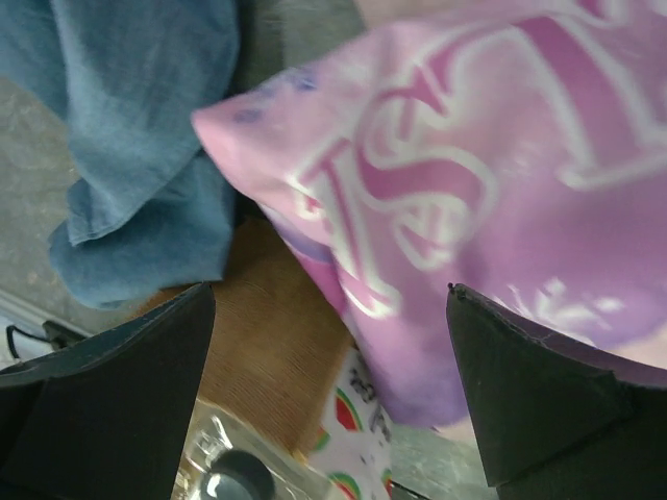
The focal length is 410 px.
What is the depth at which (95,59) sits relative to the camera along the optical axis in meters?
0.19

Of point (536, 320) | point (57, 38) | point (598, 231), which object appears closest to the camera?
point (598, 231)

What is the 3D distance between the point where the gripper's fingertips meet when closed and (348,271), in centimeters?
2.1

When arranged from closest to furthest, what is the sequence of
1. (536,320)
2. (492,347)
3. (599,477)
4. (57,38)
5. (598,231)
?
(599,477)
(492,347)
(598,231)
(536,320)
(57,38)

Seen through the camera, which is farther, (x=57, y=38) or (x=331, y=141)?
(x=57, y=38)

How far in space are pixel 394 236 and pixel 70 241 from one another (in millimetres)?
235

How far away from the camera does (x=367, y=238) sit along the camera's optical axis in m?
0.16

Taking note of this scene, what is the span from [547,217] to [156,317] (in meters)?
0.14

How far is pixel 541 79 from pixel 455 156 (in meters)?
0.04

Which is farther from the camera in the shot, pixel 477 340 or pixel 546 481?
pixel 477 340

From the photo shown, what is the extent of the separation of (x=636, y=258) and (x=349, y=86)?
5.33 inches

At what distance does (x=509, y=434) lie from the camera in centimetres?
9.8

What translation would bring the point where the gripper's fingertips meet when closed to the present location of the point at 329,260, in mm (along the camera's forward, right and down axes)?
(75, 0, -12)

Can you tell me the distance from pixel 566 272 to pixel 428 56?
0.360ft

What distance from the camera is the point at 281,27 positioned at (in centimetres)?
25.4

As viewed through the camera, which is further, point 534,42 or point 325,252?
point 325,252

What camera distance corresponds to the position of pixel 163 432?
0.10m

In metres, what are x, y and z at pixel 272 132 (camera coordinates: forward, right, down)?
(0.157, -0.023, -0.046)

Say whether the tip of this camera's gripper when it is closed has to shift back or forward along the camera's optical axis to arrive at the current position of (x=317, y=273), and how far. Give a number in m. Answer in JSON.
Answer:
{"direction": "forward", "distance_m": 0.081}

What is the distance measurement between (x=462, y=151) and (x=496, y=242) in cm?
4.4

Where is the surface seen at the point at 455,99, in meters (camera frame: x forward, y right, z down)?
(0.145, 0.044, -0.054)

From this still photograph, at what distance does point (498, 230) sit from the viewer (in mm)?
166

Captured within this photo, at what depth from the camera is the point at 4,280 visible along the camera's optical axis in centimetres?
61.9

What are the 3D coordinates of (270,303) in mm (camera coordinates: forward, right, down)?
(263, -41, 34)

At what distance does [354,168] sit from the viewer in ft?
0.50

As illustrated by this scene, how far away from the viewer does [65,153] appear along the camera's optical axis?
407 millimetres

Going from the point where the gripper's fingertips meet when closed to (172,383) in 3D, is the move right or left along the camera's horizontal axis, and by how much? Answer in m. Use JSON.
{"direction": "left", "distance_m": 0.042}
